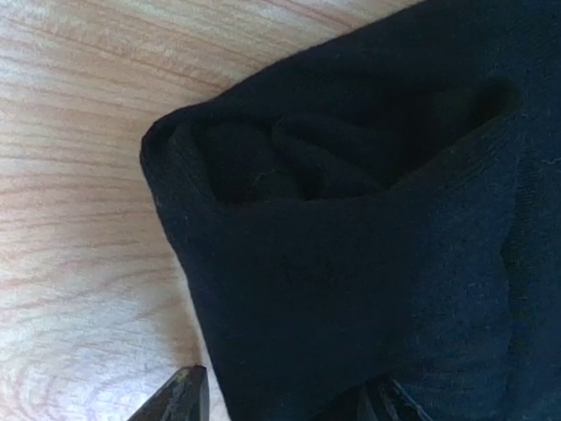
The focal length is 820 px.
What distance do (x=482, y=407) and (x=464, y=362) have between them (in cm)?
1.4

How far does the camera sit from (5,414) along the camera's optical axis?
0.488 feet

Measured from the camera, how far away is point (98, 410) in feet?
0.501

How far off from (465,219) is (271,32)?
0.132ft

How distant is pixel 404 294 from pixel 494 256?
0.057 ft

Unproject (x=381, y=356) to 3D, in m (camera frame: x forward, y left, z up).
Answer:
(0.137, -0.017, -0.025)

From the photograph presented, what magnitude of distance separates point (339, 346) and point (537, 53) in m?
0.055

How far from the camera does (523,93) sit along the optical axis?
12.6 cm

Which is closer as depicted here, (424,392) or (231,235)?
(231,235)

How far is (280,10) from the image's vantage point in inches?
4.66

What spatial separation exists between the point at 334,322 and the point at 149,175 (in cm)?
3.7

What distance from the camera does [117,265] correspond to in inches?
5.36

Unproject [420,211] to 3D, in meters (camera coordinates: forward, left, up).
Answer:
(0.122, -0.021, 0.000)

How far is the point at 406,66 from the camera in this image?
12.2cm

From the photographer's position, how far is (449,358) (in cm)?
14.1

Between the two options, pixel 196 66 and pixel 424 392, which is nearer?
pixel 196 66

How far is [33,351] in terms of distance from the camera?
14.3 centimetres

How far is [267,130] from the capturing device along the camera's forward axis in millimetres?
124

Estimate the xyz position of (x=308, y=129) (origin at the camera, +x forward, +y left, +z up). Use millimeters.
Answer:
(124, -4, 12)

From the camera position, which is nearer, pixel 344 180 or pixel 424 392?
pixel 344 180
